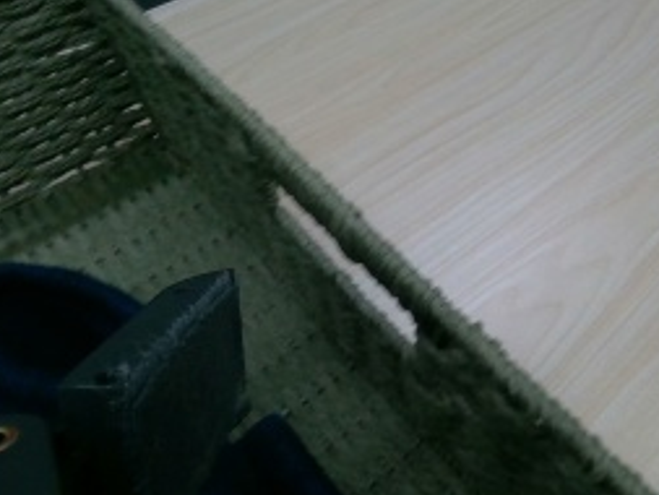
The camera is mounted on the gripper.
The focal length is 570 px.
What's the depth of the point at (444,397) in this frame? Reply in plain English.
17.5 centimeters.
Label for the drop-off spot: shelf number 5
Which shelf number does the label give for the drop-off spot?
The label gives shelf number 5.
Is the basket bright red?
No, it's green
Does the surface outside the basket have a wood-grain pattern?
Yes, it does
Estimate how far from the lens the basket wall at (378,277) is. Reply in plain English.
I'd estimate 15.8 centimeters.
Which is closer to the camera if you compare the point at (649,102) and the point at (74,457)? Reply in plain English.
It looks like the point at (74,457) is nearer.
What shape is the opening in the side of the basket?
A long, narrow slot
